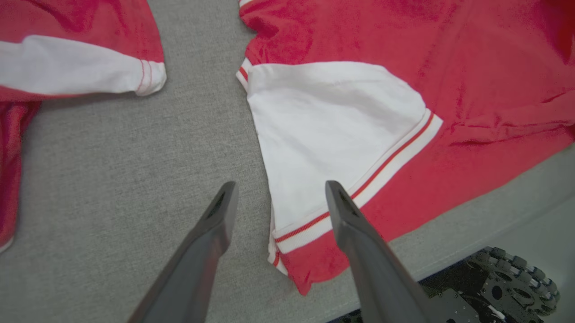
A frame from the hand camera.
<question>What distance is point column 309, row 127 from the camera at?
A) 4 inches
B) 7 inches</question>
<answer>B</answer>
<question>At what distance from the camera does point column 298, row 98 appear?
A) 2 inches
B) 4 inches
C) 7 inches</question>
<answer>C</answer>
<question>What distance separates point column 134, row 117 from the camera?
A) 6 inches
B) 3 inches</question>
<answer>A</answer>
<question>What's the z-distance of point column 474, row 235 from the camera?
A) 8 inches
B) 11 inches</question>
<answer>A</answer>
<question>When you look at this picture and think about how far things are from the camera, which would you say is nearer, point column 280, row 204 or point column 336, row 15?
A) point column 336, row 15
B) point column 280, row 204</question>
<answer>B</answer>
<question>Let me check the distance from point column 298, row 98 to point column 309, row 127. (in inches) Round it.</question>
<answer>1 inch</answer>
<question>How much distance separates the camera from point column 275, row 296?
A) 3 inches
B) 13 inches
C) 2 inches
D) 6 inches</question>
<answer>D</answer>
